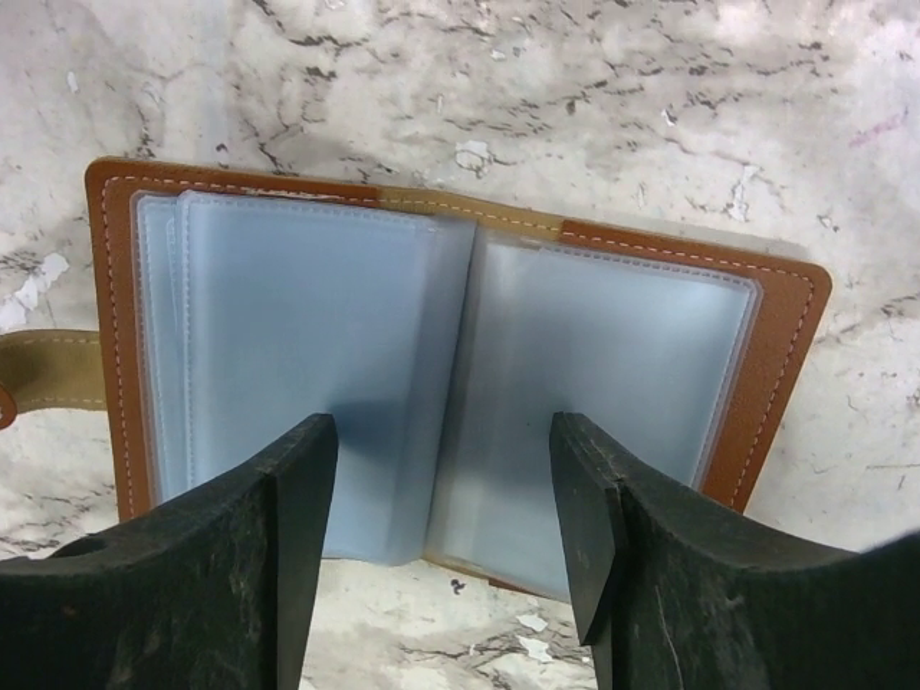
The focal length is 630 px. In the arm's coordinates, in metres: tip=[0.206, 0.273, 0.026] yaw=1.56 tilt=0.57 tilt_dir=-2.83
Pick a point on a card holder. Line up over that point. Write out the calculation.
Card holder: pixel (434, 331)
Going straight down, the gripper lands at: (444, 425)
Error right in the picture ≈ -0.001 m
Error up in the picture ≈ 0.025 m
Picture right, in the arm's axes = (cos(yaw), sin(yaw)) = (cos(1.56), sin(1.56)) = (0.011, 1.000)
Picture up, in the arm's axes = (-sin(yaw), cos(yaw)) = (-1.000, 0.011)
Move = error right × picture right + error up × picture up = -0.001 × (0.011, 1.000) + 0.025 × (-1.000, 0.011) = (-0.025, -0.001) m
Target = tip + move = (0.206, 0.273) + (-0.025, -0.001) = (0.181, 0.272) m
Length of the move = √((-0.025)² + (-0.001)²) = 0.025 m
Already lined up (within 0.02 m)? 0.025 ≥ 0.02, so no
